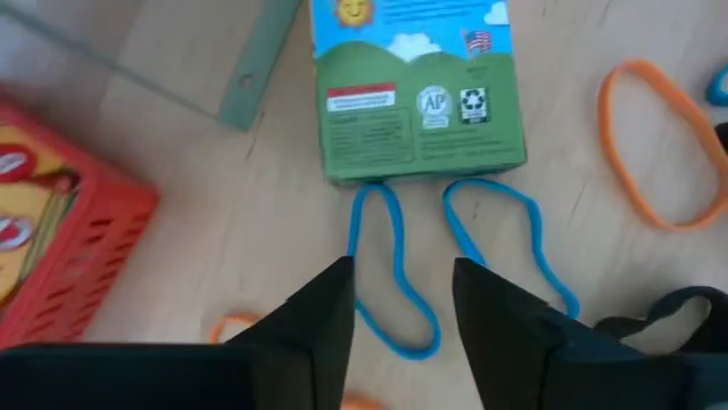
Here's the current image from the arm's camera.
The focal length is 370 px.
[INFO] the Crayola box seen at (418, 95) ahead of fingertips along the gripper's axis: 4.2 centimeters.
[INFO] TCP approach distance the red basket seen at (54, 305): 1.2 centimeters.
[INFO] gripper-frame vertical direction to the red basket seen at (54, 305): Down.
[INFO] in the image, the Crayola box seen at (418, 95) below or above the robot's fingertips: Above.
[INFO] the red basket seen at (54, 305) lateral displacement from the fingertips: Left by 12.0 centimeters.
